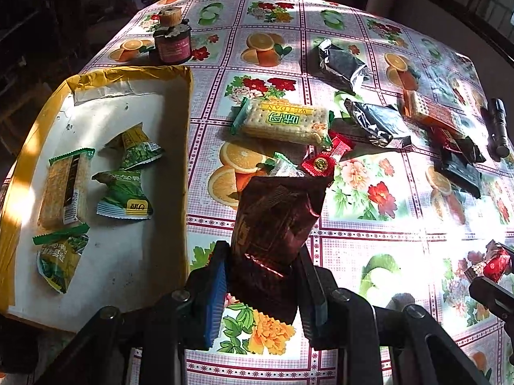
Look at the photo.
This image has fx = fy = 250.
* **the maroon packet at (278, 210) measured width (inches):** 1.2
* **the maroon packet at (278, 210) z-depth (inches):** 4.0
